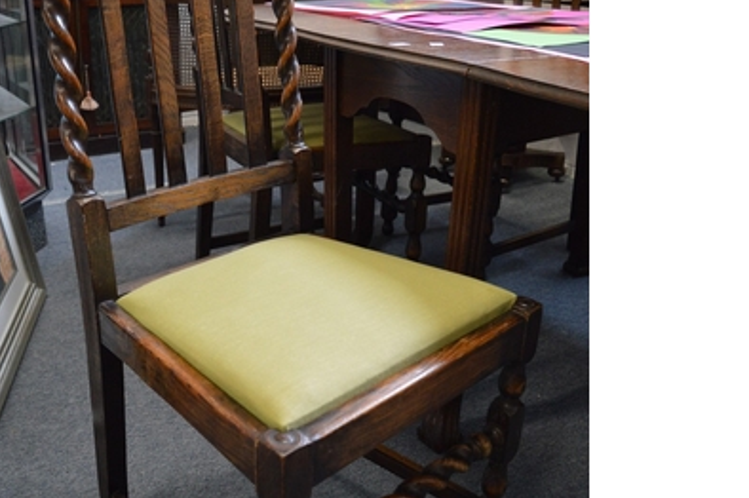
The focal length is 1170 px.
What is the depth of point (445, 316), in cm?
141.4
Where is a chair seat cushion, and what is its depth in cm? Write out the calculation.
Location: (308, 322)
Endpoints: (130, 314), (510, 306)
Apparent size = √((510 − 130)² + (314 − 306)²) = 380 px
True size ≈ 45.5 cm
Distance from the camera = focal length × true size ÷ apparent size = 1170 × 45.5 ÷ 380 = 140.1 cm
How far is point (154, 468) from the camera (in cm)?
184.8
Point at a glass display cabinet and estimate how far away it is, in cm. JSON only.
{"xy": [6, 46], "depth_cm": 257.2}
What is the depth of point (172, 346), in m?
1.408
